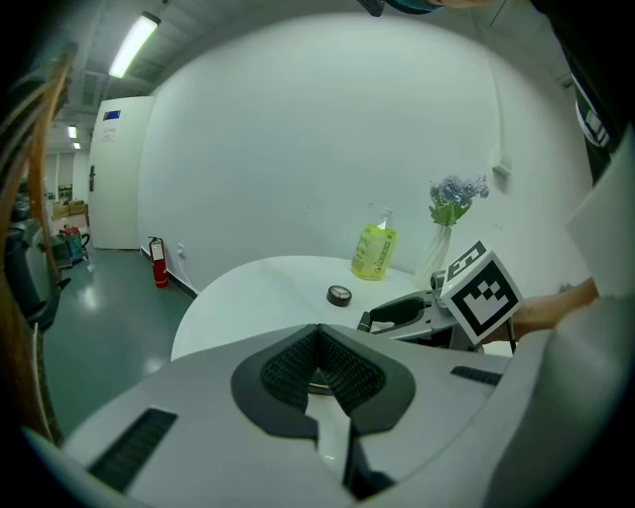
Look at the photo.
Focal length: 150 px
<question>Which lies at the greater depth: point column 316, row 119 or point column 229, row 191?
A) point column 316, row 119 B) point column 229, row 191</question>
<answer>B) point column 229, row 191</answer>
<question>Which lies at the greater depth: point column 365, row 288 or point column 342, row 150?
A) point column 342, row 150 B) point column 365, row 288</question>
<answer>A) point column 342, row 150</answer>
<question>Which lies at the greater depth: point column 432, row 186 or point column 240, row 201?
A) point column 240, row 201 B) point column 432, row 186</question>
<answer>A) point column 240, row 201</answer>
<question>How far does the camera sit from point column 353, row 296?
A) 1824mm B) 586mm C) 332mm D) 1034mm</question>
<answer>C) 332mm</answer>
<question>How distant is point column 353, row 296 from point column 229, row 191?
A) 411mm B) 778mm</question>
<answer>B) 778mm</answer>
